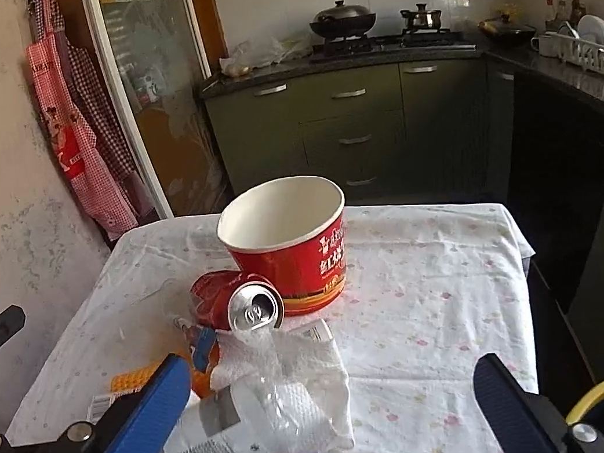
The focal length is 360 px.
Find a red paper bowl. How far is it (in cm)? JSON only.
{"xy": [291, 244], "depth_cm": 31.0}
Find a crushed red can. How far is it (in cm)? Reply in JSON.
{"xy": [242, 307], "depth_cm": 29.3}
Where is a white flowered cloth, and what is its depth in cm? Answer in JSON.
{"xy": [421, 322], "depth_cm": 34.7}
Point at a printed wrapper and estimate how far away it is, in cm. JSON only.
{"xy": [213, 452], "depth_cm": 20.2}
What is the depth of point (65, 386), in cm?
34.5
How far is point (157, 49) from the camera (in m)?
1.076
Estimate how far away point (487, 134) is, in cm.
146.8
